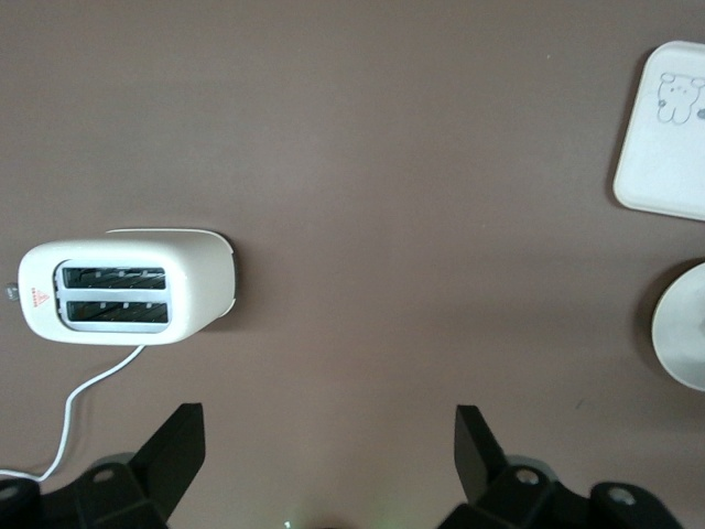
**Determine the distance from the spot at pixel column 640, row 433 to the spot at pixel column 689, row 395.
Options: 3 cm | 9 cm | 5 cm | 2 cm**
9 cm

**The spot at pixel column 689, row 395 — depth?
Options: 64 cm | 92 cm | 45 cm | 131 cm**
64 cm

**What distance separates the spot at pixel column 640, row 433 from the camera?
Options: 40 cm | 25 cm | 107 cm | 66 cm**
66 cm

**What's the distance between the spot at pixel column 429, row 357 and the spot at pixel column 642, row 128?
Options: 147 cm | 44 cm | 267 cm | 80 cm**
44 cm

